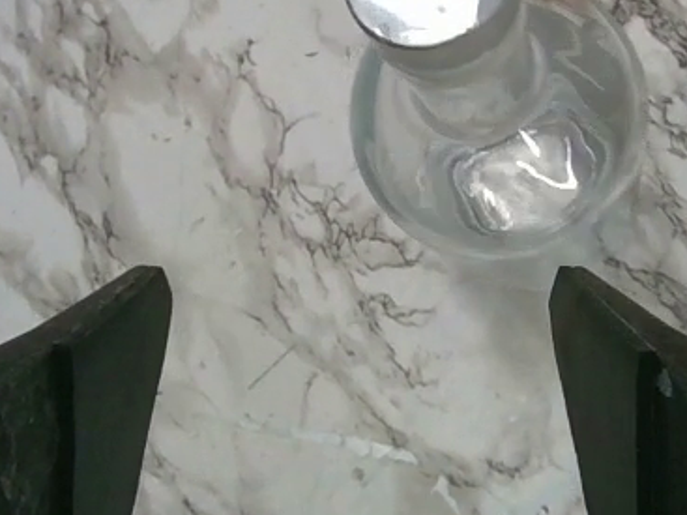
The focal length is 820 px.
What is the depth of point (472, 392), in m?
0.364
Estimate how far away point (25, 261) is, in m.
0.437
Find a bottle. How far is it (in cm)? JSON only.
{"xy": [500, 83], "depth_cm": 18.1}
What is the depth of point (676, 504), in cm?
8.7
